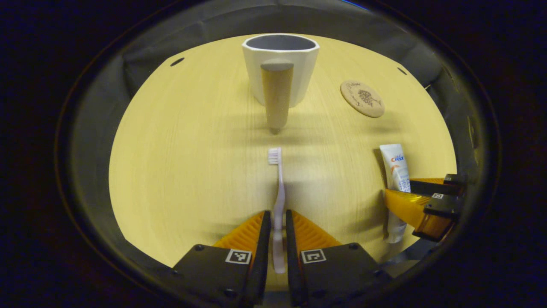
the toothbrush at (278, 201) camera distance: 140 millimetres
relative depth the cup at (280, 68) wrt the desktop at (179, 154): -94 millimetres
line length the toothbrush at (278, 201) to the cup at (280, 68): 136 millimetres
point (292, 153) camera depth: 157 millimetres
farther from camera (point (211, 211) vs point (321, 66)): point (321, 66)
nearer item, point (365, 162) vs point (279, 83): point (279, 83)
